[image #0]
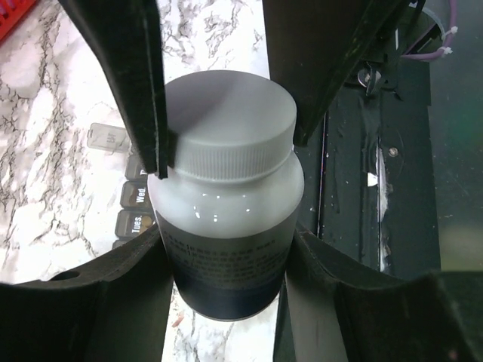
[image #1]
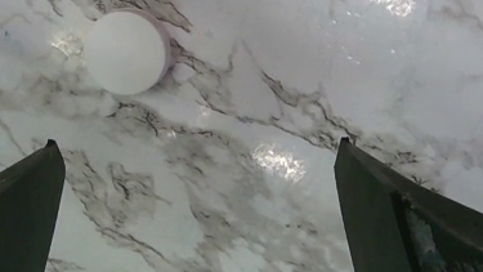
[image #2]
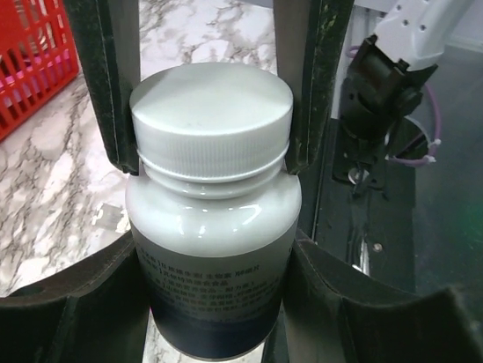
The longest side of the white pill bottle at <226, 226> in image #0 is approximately 8.8 cm.
